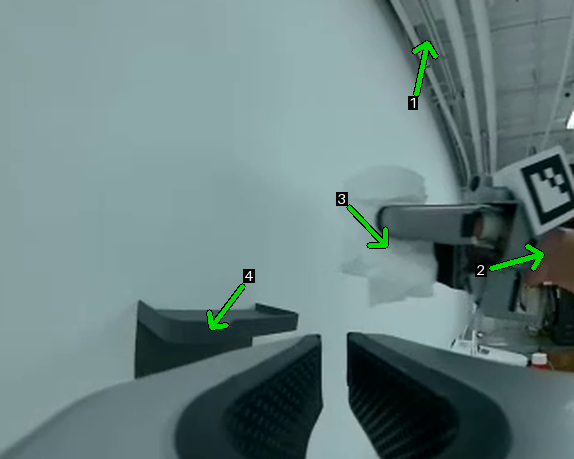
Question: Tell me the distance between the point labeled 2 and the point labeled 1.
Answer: 1.890 metres.

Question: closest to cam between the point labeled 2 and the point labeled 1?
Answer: The point labeled 2.

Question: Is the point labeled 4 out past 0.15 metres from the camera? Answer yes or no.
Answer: Yes.

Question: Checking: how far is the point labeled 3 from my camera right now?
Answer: 0.195 metres.

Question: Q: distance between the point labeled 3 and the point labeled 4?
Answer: 0.171 metres.

